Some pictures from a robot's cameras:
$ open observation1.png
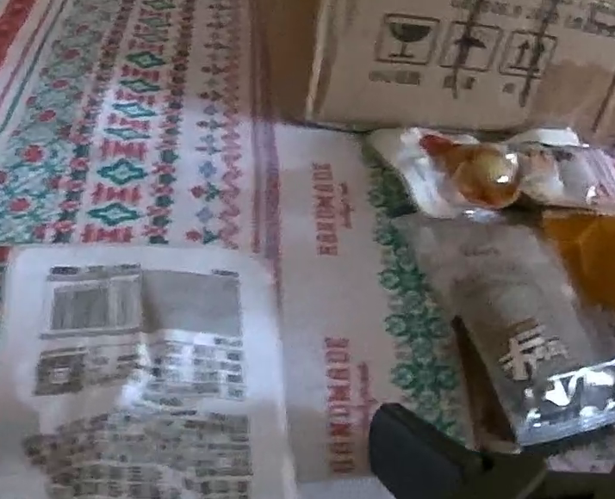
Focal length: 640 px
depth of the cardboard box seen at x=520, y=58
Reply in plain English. The cardboard box seen at x=520, y=58 appears at a camera distance of 21.9 cm.
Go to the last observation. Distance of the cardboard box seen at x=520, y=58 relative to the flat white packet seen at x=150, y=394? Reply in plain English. The segment joining the flat white packet seen at x=150, y=394 and the cardboard box seen at x=520, y=58 has a length of 17.2 cm.
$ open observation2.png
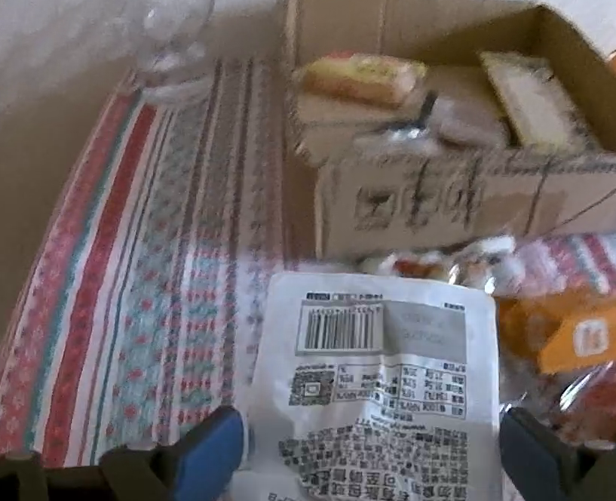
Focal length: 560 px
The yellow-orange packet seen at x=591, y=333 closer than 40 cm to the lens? yes
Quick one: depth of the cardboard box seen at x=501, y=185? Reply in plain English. The z-distance from the camera to the cardboard box seen at x=501, y=185 is 28.8 cm.
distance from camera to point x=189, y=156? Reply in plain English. The camera is separated from point x=189, y=156 by 39.8 cm.
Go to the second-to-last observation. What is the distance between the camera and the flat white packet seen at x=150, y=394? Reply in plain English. Measured from the camera, the flat white packet seen at x=150, y=394 is 15.6 cm away.
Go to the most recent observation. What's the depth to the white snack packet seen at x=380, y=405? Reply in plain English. Looking through the camera, the white snack packet seen at x=380, y=405 is about 14.6 cm away.
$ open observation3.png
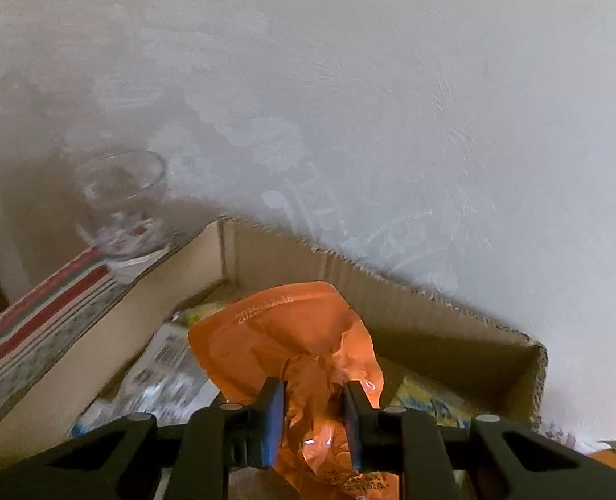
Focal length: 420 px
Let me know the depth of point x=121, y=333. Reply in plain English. Looking through the camera, point x=121, y=333 is about 24.8 cm away.
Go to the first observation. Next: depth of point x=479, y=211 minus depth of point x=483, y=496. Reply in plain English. From the camera, point x=479, y=211 is more distant than point x=483, y=496 by 11.9 cm.
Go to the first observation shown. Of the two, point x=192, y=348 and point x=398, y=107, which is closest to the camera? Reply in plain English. In the depth comparison of point x=192, y=348 and point x=398, y=107, the closer one is point x=192, y=348.
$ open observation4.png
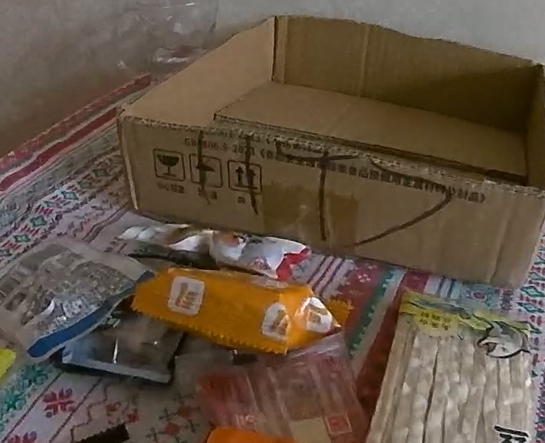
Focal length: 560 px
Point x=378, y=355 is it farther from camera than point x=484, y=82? no
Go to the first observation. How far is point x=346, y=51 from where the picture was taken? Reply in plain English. The camera sees point x=346, y=51 at a depth of 21.0 cm.
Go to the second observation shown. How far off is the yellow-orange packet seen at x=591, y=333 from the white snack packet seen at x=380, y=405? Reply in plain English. Measured point to point, the white snack packet seen at x=380, y=405 and the yellow-orange packet seen at x=591, y=333 are 12.4 cm apart.
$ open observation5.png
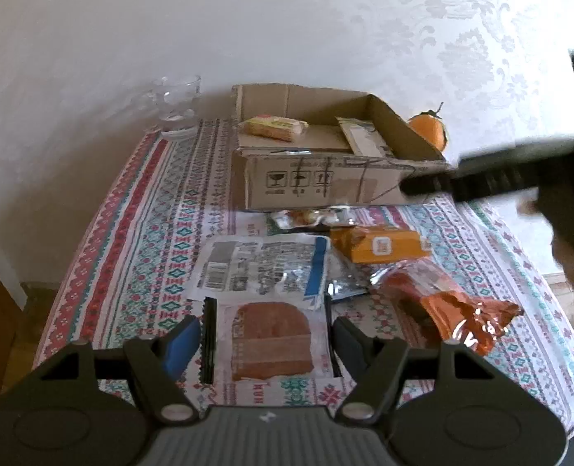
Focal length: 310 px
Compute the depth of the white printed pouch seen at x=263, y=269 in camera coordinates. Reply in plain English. Measured from the camera, the white printed pouch seen at x=263, y=269 is 25.0 cm away.
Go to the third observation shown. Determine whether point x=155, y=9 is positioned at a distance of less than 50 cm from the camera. yes
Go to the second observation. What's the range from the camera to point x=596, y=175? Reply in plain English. Along the camera's viewing axis, point x=596, y=175 is 29.0 cm out.
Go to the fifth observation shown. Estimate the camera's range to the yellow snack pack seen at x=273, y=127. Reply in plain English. The yellow snack pack seen at x=273, y=127 sits 43.0 cm from the camera.
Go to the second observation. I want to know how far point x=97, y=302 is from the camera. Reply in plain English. Looking through the camera, point x=97, y=302 is about 29.7 cm away.
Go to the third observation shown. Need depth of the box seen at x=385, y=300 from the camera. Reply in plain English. The range from the camera to the box seen at x=385, y=300 is 28.7 cm.
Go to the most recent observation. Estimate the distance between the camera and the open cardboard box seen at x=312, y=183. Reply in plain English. As far as I can tell, the open cardboard box seen at x=312, y=183 is 31.7 cm from the camera.
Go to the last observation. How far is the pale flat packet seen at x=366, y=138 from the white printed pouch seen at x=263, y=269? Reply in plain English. The actual distance between the pale flat packet seen at x=366, y=138 and the white printed pouch seen at x=263, y=269 is close to 29.8 cm.
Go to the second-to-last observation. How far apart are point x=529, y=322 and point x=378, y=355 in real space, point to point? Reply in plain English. From point x=529, y=322 to point x=378, y=355 it is 9.3 cm.
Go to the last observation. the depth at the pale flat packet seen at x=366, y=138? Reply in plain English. The distance from the camera to the pale flat packet seen at x=366, y=138 is 44.4 cm.
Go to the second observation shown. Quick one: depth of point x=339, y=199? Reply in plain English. The scene depth at point x=339, y=199 is 28.3 cm.
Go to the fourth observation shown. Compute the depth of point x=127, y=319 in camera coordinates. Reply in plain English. Along the camera's viewing axis, point x=127, y=319 is 25.9 cm out.
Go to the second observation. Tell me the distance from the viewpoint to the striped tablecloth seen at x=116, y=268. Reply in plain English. Measured from the camera, the striped tablecloth seen at x=116, y=268 is 31.5 cm away.
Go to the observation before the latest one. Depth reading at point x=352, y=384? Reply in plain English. The distance from the camera to point x=352, y=384 is 22.4 cm.
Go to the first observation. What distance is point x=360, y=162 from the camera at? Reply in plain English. The distance between the lens and point x=360, y=162 is 22.9 cm.
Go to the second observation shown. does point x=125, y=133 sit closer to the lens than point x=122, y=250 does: no
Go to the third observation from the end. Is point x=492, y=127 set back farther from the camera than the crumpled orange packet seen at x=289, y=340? yes
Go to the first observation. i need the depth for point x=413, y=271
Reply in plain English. The camera's distance to point x=413, y=271 comes out to 20.0 cm.
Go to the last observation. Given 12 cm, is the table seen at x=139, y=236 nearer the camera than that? no
